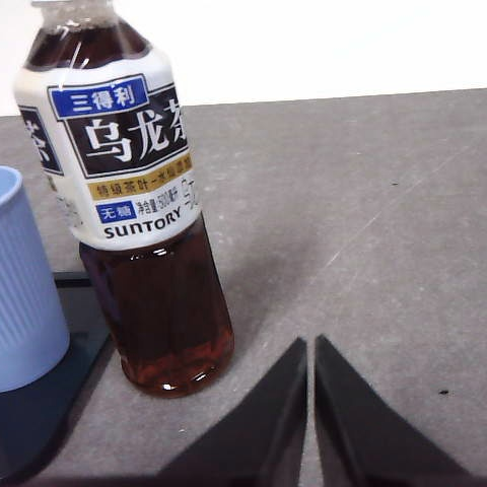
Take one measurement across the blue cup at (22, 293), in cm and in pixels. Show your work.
Real size ≈ 11.8 cm
Edges: (22, 177), (22, 386)
Apparent size = 386 - 177 = 209 px
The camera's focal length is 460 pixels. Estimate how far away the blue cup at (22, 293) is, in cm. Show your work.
Depth = focal length × real size / apparent size = 460 × 11.8 / 209 = 26.0 cm
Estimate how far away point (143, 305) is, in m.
0.214
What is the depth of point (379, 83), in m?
0.678
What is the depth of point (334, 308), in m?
0.304
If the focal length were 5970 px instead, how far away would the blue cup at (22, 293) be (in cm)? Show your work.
Depth = focal length × real size / apparent size = 5970 × 11.8 / 209 = 337.1 cm
